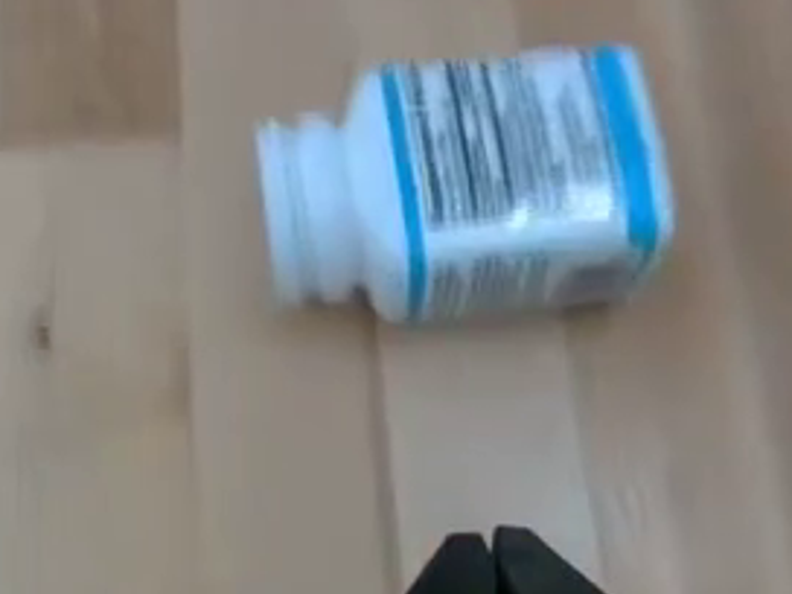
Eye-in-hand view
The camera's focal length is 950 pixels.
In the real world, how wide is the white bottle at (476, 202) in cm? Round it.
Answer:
5 cm
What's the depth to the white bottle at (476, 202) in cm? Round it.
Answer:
19 cm
